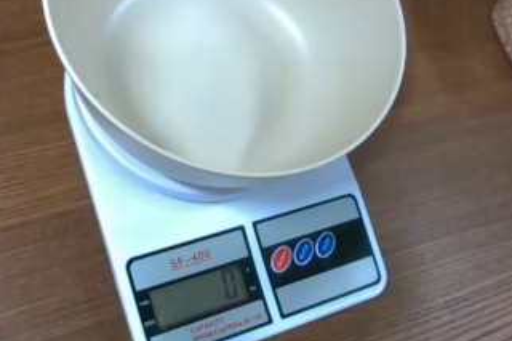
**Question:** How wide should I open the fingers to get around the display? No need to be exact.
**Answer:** 0.02 m.

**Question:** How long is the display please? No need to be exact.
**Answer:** 0.05 m.

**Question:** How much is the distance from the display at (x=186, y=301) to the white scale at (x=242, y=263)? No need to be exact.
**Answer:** 0.04 m.

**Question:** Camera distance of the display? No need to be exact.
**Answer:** 0.27 m.

